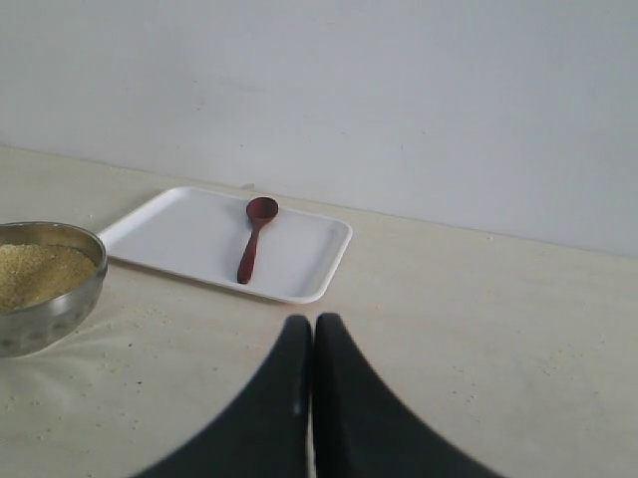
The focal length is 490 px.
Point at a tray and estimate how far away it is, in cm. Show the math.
Position in the image: (298, 248)
Edge pixels: (123, 217), (337, 266)
Apparent size = √((337 - 123)² + (266 - 217)²) = 220 px
True size ≈ 26.4 cm
Depth = focal length × true size / apparent size = 490 × 26.4 / 220 = 58.8 cm
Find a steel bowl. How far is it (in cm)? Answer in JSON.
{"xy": [40, 309], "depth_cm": 35.0}
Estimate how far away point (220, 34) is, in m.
0.637
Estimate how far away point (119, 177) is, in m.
0.724
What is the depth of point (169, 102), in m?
0.696
